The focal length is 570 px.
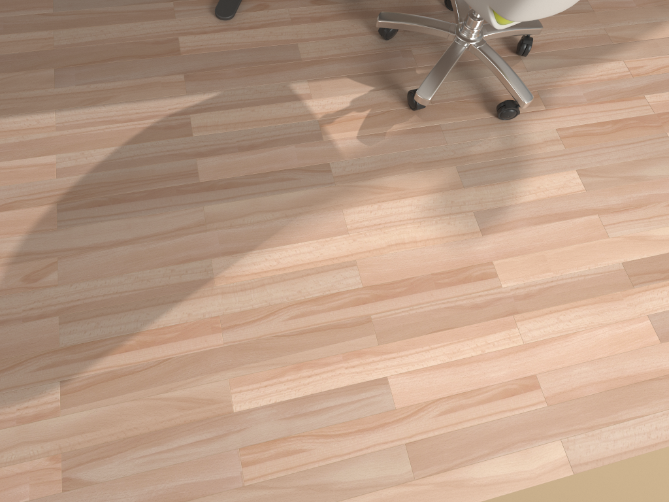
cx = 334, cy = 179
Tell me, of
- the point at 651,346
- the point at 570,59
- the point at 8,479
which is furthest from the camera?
the point at 570,59

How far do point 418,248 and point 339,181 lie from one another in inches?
12.9

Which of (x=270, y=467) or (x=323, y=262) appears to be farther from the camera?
(x=323, y=262)

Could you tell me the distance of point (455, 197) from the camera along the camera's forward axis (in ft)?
6.10

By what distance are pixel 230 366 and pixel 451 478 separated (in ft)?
2.08

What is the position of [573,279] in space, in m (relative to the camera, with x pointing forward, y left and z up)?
(1.77, -0.74, -0.31)

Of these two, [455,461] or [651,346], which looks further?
[651,346]

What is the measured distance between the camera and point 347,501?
1.41 m

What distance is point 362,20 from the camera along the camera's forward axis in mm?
2190

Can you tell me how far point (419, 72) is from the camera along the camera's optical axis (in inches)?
82.5

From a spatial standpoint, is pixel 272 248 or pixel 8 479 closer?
pixel 8 479

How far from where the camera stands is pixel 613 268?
1799 millimetres

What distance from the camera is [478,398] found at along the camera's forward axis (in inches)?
61.5

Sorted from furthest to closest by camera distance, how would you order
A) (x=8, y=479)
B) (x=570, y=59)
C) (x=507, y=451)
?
(x=570, y=59), (x=507, y=451), (x=8, y=479)

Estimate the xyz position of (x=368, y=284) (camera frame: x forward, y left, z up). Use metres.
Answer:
(1.68, -0.10, -0.30)

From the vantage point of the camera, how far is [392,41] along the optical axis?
2157mm

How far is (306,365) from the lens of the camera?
1552mm

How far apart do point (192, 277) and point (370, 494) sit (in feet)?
2.41

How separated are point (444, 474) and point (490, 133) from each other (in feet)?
3.57

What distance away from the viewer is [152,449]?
1414mm

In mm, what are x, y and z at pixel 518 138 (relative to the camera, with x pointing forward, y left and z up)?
(2002, -640, 145)

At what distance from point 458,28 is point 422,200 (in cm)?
63

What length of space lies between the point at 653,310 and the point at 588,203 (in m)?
0.38
